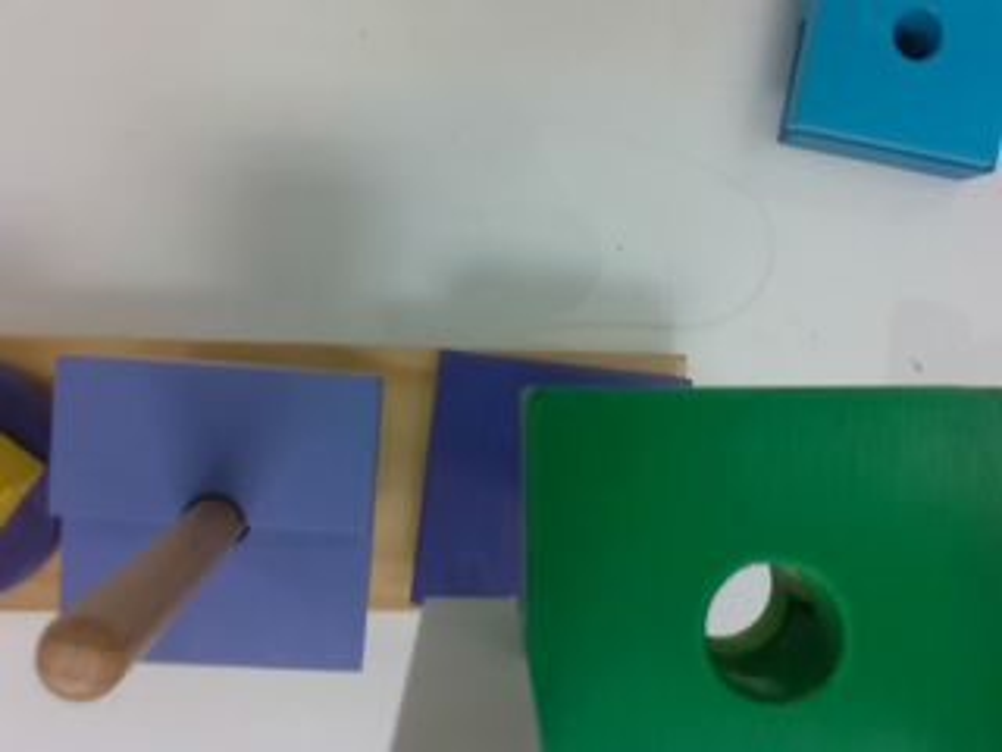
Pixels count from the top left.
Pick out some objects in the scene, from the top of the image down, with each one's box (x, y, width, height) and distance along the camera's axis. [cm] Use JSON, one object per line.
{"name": "blue block", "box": [780, 0, 222, 179], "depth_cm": 31.4}
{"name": "wooden peg board", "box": [0, 338, 686, 273], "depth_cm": 31.0}
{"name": "purple square block", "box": [410, 351, 282, 254], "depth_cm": 29.9}
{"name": "purple square block", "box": [50, 357, 332, 314], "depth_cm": 23.3}
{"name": "dark purple round block", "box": [0, 363, 59, 229], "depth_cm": 28.3}
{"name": "yellow block", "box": [0, 432, 44, 94], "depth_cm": 26.9}
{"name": "blue block", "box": [63, 517, 310, 154], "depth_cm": 24.5}

